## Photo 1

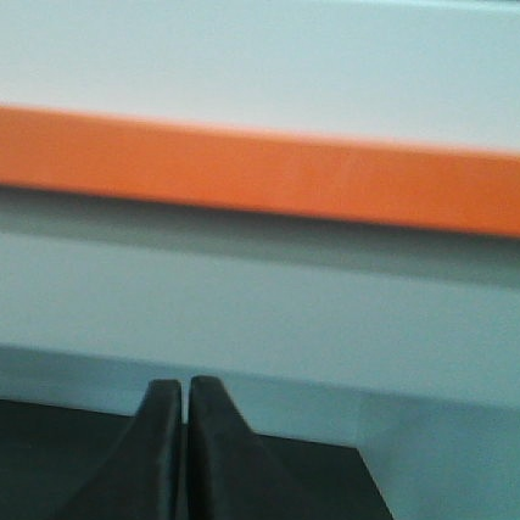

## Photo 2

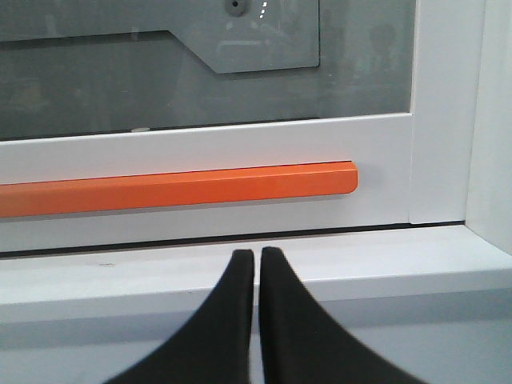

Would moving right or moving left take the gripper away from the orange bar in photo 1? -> Left.
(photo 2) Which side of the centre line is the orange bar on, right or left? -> Left.
